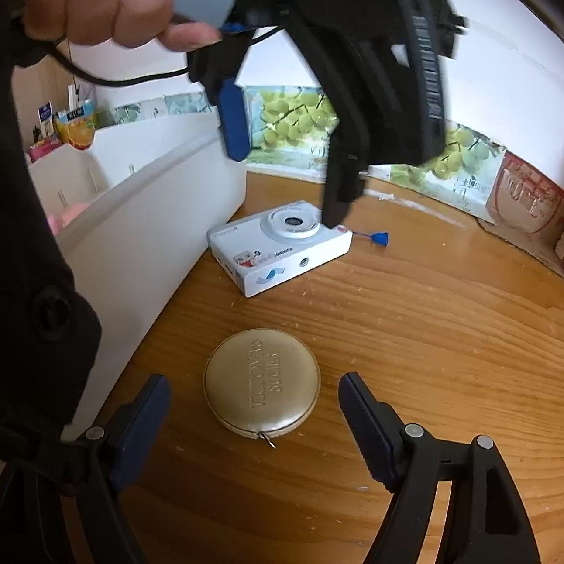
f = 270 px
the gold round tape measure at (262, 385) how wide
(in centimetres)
Around 5 centimetres across.
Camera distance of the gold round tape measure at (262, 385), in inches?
Estimated at 4 inches.
